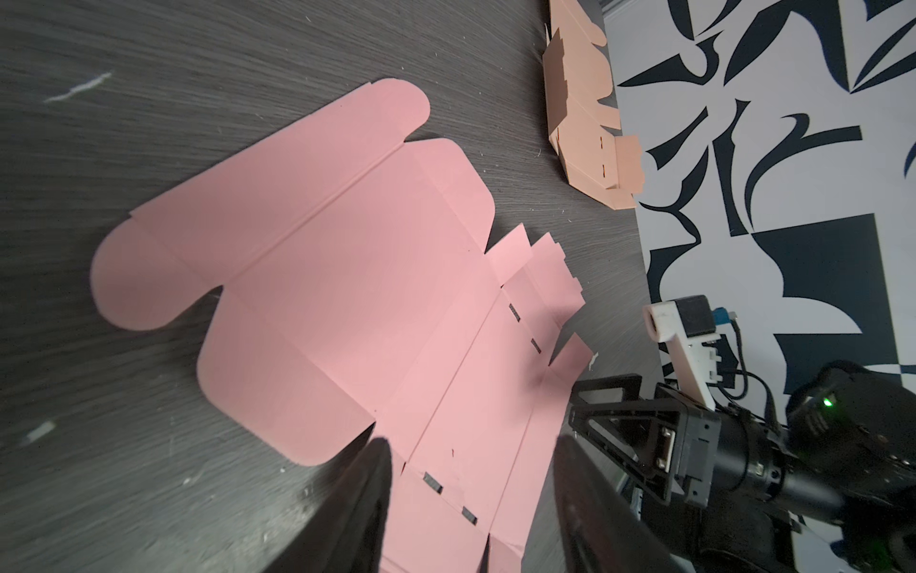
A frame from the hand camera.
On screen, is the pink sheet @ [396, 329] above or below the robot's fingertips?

Above

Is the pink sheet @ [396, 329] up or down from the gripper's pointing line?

Down

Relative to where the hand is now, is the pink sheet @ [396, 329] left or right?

Left

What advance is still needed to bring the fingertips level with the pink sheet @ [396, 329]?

Approx. 4.3 inches

